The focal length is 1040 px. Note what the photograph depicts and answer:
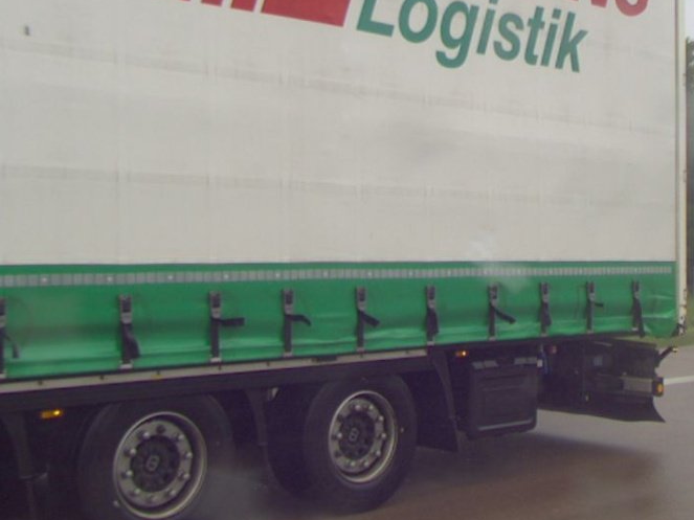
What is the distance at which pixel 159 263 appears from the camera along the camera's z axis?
5.33 meters

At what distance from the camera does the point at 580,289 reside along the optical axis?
23.5 feet

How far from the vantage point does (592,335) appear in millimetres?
7276

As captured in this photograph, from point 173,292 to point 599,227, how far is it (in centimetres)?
330

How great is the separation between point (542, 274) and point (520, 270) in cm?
23

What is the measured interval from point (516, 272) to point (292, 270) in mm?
1670

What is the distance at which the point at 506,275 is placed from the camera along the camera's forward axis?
669cm

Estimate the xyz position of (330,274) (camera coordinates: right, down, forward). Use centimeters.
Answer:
(-9, 8, 579)

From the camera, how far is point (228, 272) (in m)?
5.39

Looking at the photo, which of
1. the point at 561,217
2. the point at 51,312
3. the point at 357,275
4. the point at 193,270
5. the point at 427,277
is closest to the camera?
the point at 51,312

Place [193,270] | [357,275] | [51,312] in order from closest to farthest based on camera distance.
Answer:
[51,312] < [193,270] < [357,275]

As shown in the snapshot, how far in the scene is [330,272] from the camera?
5.78 meters

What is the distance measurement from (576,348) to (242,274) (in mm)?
2917

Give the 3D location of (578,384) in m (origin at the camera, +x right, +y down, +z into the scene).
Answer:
(1.63, 0.84, 7.22)

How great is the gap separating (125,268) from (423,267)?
6.14 ft

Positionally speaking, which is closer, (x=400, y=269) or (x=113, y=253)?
(x=113, y=253)

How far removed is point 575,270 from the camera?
23.5ft

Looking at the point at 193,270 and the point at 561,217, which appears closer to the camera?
the point at 193,270

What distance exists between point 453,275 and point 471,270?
184 mm

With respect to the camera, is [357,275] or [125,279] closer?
[125,279]

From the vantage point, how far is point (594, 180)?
7.29 meters

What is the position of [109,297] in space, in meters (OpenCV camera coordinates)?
(-1.15, 0.18, 5.14)

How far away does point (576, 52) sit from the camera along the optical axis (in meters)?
7.19
